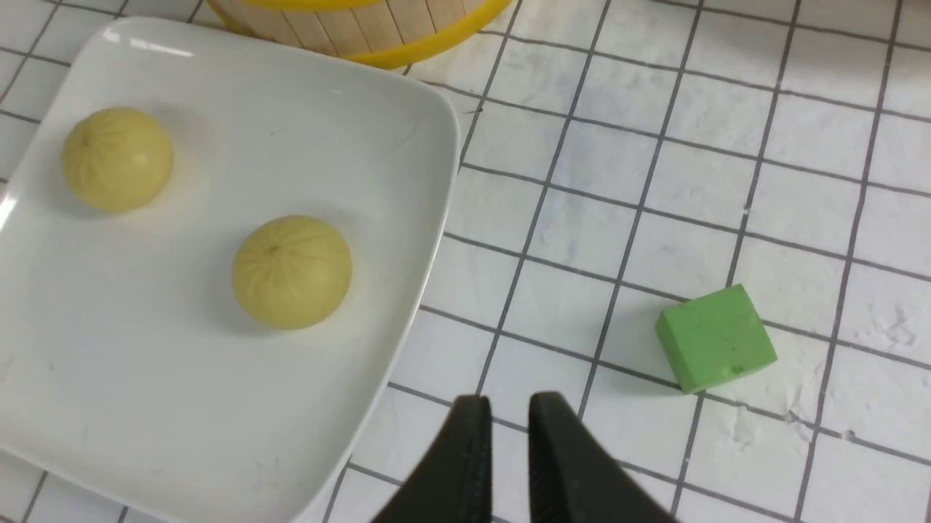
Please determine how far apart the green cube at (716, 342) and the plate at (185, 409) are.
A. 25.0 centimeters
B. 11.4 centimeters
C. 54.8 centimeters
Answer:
A.
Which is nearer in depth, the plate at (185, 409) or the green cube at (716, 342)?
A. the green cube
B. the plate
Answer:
A.
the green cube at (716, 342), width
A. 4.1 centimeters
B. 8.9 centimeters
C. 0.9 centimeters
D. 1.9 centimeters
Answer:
A.
